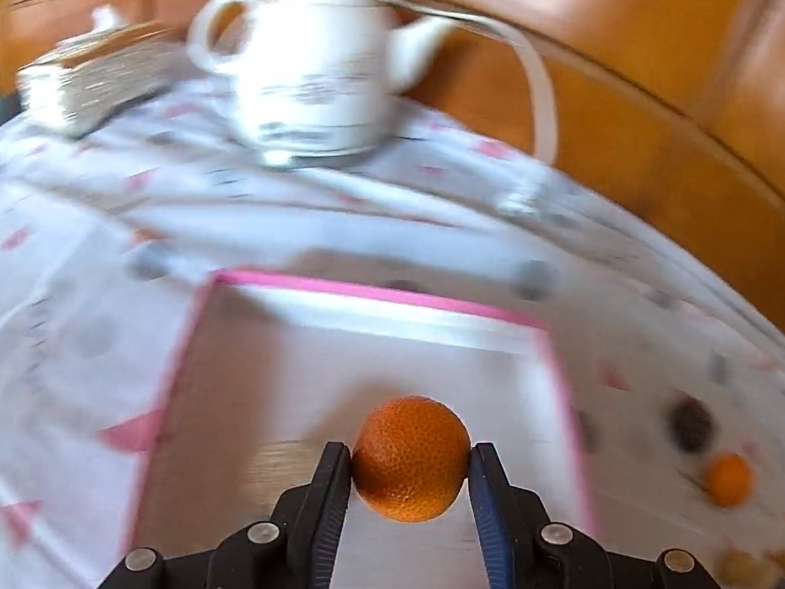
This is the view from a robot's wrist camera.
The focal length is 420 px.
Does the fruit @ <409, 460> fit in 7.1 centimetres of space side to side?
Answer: Yep
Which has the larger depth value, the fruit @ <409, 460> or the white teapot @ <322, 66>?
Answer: The white teapot
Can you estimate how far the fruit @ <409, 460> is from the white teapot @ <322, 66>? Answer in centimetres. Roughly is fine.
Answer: Around 29 centimetres
